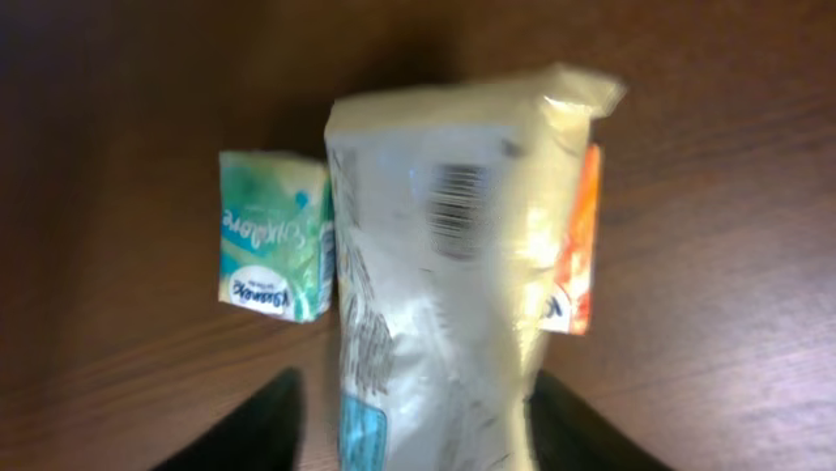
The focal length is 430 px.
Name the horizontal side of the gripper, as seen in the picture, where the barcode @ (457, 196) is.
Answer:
right
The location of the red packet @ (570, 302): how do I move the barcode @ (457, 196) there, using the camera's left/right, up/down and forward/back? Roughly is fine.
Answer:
2 in to the right, then 2 in down, then 1 in forward
